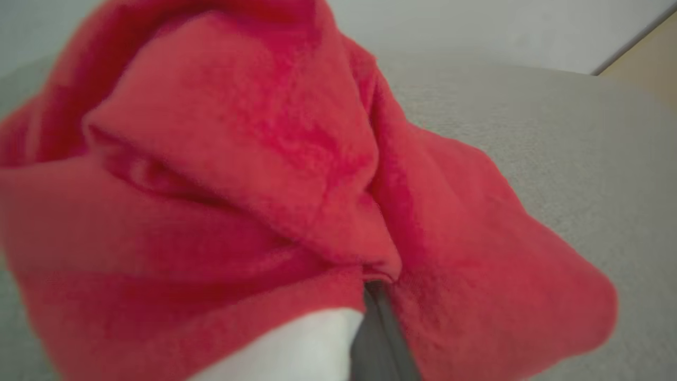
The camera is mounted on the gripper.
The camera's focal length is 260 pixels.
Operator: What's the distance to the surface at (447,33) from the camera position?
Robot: 462mm
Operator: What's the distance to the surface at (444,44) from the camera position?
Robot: 482mm
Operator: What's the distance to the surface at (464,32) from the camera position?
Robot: 468mm
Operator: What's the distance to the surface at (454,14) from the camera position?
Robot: 429mm
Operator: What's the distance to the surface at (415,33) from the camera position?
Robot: 448mm
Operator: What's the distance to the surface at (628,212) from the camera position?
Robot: 174mm
